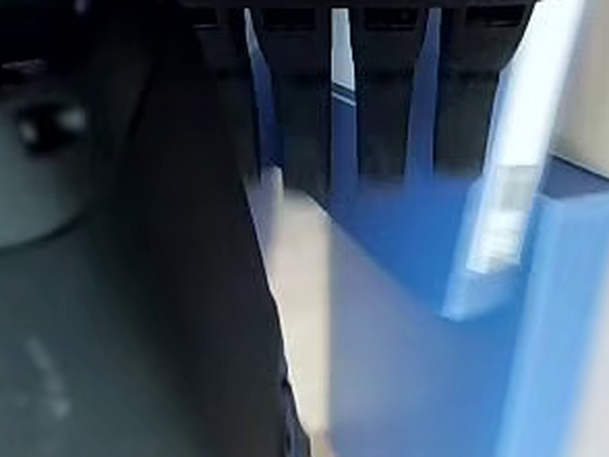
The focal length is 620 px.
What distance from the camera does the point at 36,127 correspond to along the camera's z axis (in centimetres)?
4.5

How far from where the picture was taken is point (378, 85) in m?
0.128

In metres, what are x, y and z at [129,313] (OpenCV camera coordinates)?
(-0.014, 0.007, 0.053)

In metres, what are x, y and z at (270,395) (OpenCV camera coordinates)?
(-0.004, 0.020, 0.077)

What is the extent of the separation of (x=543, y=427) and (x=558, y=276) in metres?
0.071

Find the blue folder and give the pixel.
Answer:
(444, 400)

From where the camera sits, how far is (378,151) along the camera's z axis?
14.7cm

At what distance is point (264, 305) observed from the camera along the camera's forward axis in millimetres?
78

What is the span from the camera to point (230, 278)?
0.068 meters

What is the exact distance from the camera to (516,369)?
223mm

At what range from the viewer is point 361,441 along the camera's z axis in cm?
39.6

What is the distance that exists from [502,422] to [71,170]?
22.5 centimetres

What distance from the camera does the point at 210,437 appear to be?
64 millimetres

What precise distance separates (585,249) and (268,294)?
0.508ft
